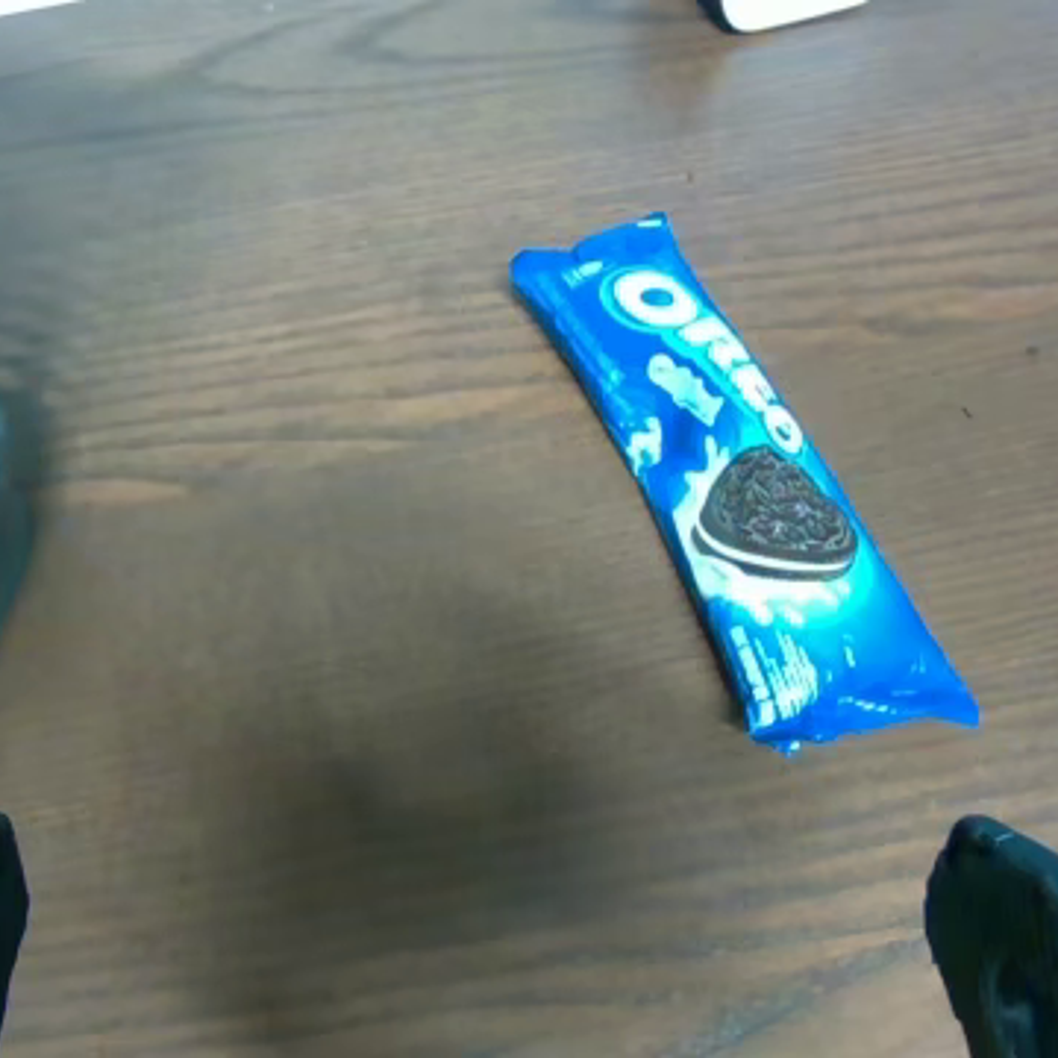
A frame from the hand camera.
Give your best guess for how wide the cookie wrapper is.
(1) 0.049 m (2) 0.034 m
(1)

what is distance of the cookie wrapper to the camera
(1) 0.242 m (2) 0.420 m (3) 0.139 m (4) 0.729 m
(1)

